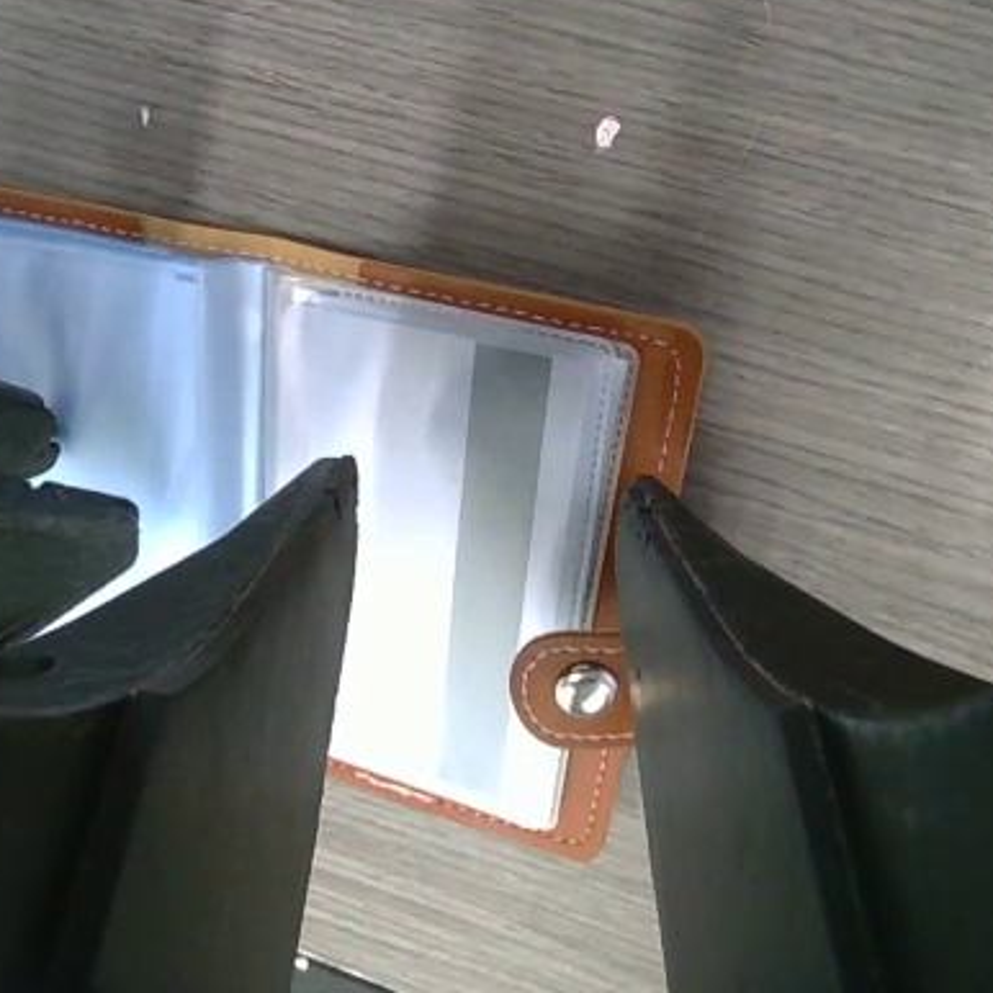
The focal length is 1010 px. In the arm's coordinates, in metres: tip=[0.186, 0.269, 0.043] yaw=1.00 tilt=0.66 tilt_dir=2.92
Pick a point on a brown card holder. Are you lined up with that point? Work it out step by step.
Brown card holder: pixel (659, 412)
Where the gripper would land if lowered straight down: (514, 452)
Gap right in the picture ≈ 0.023 m
Gap up in the picture ≈ 0.008 m
Picture right, in the arm's axes = (cos(yaw), sin(yaw)) = (cos(1.00), sin(1.00)) = (0.540, 0.841)
Picture up, in the arm's axes = (-sin(yaw), cos(yaw)) = (-0.841, 0.540)
Move = gap right · picture right + gap up · picture up = 0.023 · (0.540, 0.841) + 0.008 · (-0.841, 0.540) = (0.006, 0.024) m
New position = tip + move = (0.186, 0.269) + (0.006, 0.024) = (0.192, 0.293) m
Length of the move = √(0.006² + 0.024²) = 0.025 m
Lined up (within 0.02 m)? 0.025 ≥ 0.02, so no
